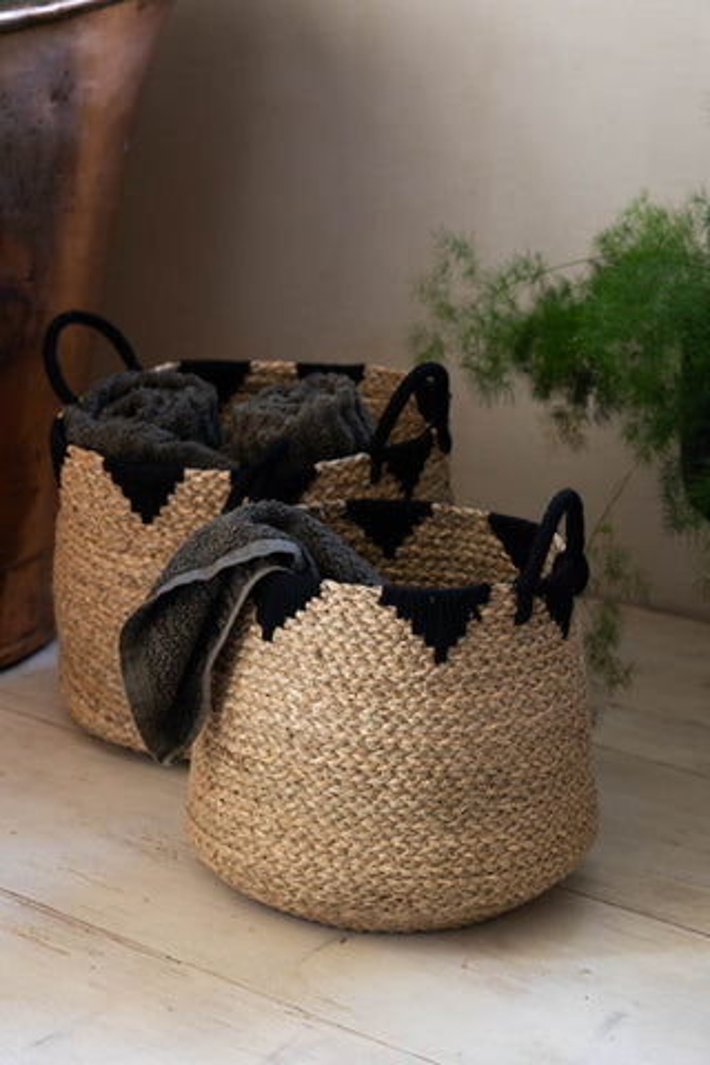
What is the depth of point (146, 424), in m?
2.282
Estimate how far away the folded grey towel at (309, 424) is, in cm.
227.9
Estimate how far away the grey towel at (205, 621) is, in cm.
195.4
